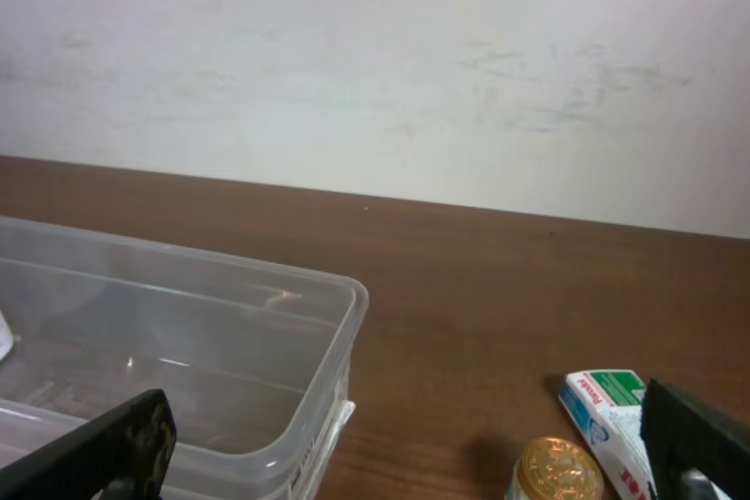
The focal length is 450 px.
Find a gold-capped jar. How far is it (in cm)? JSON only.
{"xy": [557, 474], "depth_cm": 22.0}
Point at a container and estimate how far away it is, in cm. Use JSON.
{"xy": [138, 314], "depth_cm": 32.0}
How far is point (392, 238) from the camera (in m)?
0.54
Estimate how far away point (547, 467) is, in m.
0.22
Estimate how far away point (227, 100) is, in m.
0.61
